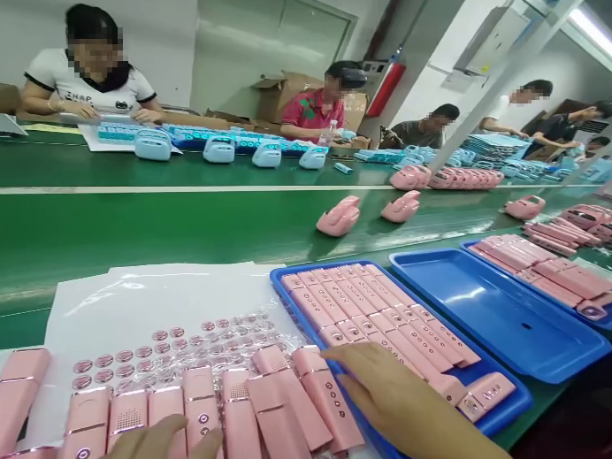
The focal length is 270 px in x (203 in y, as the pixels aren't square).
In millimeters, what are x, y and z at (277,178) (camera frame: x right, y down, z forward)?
(-134, -303, 1239)

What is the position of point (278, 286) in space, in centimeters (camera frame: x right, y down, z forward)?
(-4.4, 11.8, 42.8)

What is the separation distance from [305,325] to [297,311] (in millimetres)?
27

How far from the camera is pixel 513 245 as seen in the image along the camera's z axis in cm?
83.6

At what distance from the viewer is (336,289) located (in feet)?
1.534

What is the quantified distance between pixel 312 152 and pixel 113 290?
104.9 cm

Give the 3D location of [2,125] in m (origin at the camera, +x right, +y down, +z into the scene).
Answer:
(-0.969, -0.444, 0.739)

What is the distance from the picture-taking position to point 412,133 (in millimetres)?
2493

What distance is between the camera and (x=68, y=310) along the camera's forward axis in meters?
0.306

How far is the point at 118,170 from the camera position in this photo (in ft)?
2.960

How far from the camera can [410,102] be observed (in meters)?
3.332

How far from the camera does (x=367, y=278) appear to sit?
1.743ft

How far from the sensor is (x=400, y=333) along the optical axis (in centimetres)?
43.0

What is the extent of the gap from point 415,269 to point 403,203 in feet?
0.876

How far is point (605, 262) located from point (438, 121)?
174.9 centimetres

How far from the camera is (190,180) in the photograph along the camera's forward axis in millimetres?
1036

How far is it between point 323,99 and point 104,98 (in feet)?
3.825

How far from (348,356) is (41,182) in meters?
1.092
